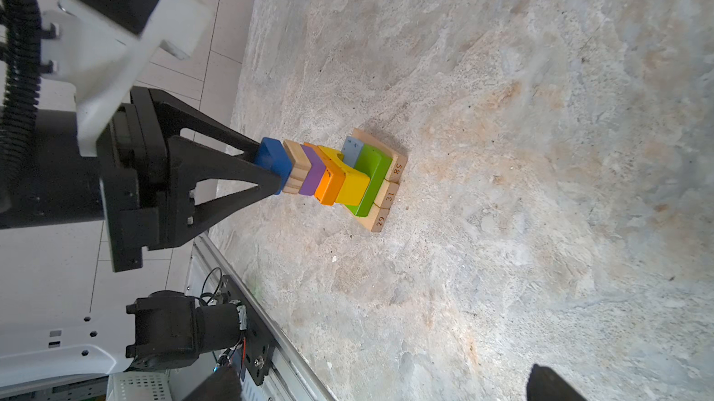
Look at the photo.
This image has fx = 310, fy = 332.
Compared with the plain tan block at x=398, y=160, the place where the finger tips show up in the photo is lower.
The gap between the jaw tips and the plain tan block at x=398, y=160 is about 217 millimetres.
